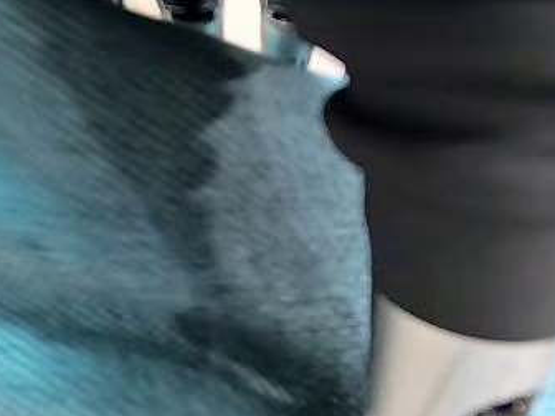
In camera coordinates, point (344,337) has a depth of 95 mm.
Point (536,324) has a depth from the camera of 66 mm.
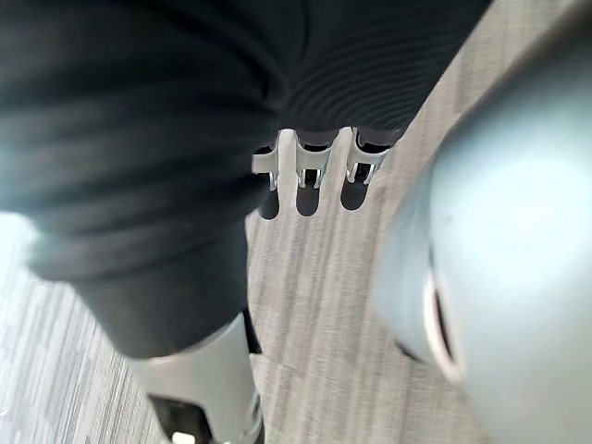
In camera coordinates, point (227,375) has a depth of 64 mm.
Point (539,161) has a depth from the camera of 96 mm.
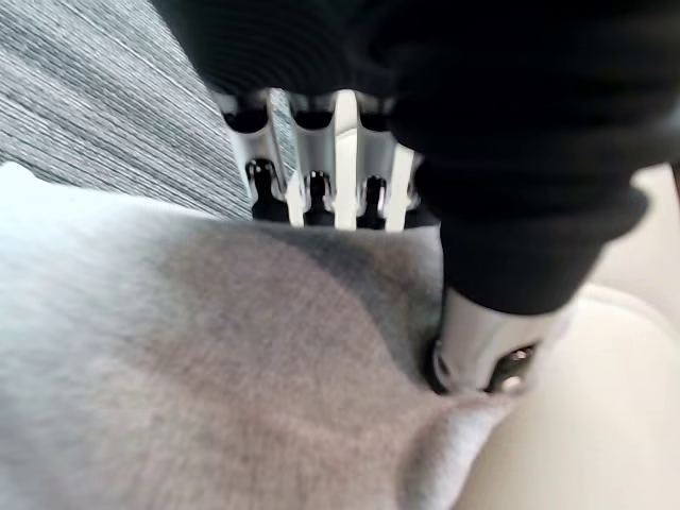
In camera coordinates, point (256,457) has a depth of 75 mm.
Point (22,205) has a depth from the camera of 98 mm.
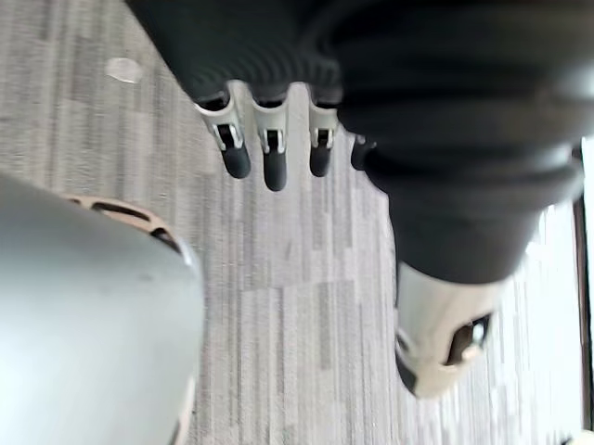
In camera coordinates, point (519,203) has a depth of 55 mm.
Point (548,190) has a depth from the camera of 54 mm.
